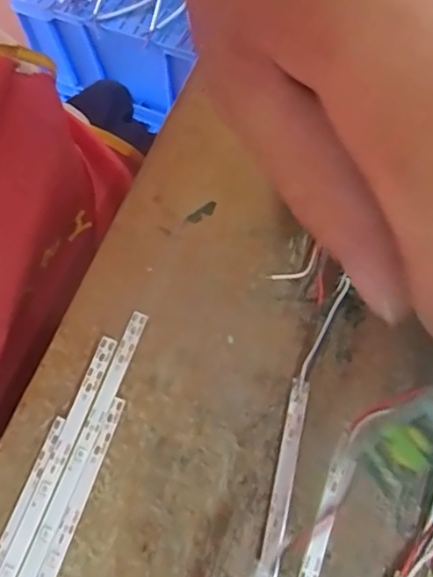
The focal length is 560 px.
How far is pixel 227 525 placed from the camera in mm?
205

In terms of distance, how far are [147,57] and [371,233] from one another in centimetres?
62.2

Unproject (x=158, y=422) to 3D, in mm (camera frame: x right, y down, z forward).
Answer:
(-21, 47, 217)

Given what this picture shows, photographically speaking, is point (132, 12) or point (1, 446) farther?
point (132, 12)

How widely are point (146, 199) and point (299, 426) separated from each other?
0.110m

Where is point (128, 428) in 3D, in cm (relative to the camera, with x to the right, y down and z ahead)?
(-3.2, 4.8, 21.6)

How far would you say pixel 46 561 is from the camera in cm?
20.2

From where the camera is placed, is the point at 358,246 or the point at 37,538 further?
the point at 37,538

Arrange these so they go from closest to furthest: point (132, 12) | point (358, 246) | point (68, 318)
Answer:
point (358, 246), point (68, 318), point (132, 12)

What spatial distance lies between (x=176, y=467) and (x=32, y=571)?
2.14 inches

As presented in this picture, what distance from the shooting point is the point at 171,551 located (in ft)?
0.669

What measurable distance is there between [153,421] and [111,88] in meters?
0.318

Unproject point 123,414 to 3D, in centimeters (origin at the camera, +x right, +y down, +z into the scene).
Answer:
(-3.4, 4.4, 21.7)

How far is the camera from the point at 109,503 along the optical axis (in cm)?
20.9

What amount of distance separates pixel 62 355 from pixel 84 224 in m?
0.115

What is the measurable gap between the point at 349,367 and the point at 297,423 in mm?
29

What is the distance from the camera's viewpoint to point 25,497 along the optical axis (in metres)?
0.205

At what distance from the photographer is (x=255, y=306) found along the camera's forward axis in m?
0.228

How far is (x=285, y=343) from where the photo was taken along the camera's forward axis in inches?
8.73

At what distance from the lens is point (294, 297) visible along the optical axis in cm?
22.6

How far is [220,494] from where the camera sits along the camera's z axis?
0.683ft

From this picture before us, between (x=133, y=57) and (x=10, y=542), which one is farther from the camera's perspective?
(x=133, y=57)

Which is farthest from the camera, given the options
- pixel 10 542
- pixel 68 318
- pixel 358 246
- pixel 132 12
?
pixel 132 12
